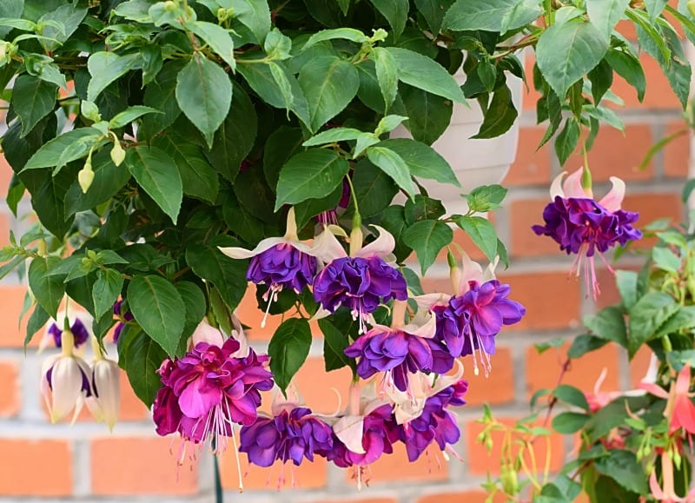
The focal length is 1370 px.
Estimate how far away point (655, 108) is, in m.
1.406
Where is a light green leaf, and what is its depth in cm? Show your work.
Location: (204, 95)
Opposite edges: (198, 53), (211, 146)
Size in pixels = √((211 - 198)² + (146 - 53)²) = 94 px
Actual size ≈ 4.7 cm
Distance from the camera = focal length × actual size / size in pixels = 1370 × 4.7 / 94 = 68.5 cm
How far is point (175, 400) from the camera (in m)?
0.794
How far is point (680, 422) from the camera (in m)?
1.083
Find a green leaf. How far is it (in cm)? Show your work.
Location: (234, 135)
Opposite edges: (223, 175), (245, 91)
Size in pixels = √((245 - 223)² + (175 - 91)²) = 87 px
Actual size ≈ 4.9 cm
Distance from the camera = focal length × actual size / size in pixels = 1370 × 4.9 / 87 = 77.2 cm
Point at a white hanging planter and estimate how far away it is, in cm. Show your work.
Location: (471, 150)
Opposite edges: (443, 202), (511, 77)
Size in pixels = √((511 - 443)² + (202 - 77)²) = 142 px
Actual size ≈ 9.5 cm
Distance from the camera = focal length × actual size / size in pixels = 1370 × 9.5 / 142 = 91.7 cm
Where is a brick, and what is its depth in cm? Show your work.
Location: (272, 473)
Opposite edges: (220, 472), (325, 476)
Size in pixels = √((325 - 220)² + (476 - 472)²) = 105 px
Actual size ≈ 10.4 cm
Distance from the camera = focal length × actual size / size in pixels = 1370 × 10.4 / 105 = 135.7 cm
